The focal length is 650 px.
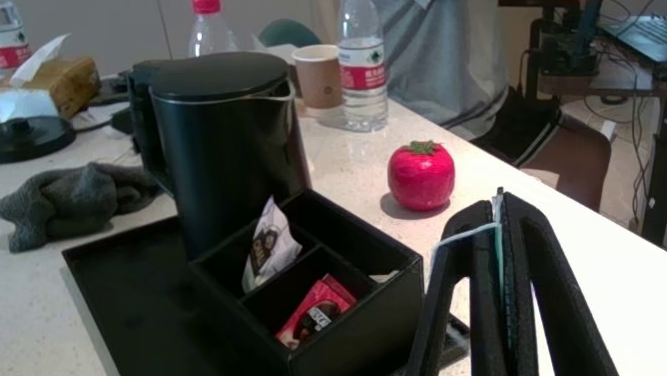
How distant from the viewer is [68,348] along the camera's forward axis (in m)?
0.590

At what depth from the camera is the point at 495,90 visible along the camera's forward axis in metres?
1.414

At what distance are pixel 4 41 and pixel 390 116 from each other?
0.630 meters

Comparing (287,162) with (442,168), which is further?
(442,168)

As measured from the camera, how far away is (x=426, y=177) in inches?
27.74

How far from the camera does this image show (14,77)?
1.067 m

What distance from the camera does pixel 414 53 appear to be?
4.417 feet

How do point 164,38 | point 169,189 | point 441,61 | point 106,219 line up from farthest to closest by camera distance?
1. point 164,38
2. point 441,61
3. point 106,219
4. point 169,189

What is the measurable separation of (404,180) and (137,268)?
289mm

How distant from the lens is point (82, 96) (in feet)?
3.707

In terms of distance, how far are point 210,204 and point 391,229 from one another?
0.654 ft

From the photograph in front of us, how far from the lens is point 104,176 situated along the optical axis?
785 millimetres

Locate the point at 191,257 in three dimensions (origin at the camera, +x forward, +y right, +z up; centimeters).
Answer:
(65.1, -13.2, -6.8)

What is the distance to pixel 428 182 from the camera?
70.5 centimetres

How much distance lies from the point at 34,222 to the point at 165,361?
11.47 inches

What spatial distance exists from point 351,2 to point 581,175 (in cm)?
86.0

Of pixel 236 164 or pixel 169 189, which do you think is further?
pixel 169 189

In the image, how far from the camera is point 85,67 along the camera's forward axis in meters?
1.144

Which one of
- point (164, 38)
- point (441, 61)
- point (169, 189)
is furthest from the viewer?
point (164, 38)

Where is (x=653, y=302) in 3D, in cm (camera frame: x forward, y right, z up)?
(52.8, 28.2, -10.0)

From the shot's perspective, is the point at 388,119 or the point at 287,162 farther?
the point at 388,119

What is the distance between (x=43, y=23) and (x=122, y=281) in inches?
66.60

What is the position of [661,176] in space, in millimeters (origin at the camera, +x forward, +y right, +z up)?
(1428, 772, 31)
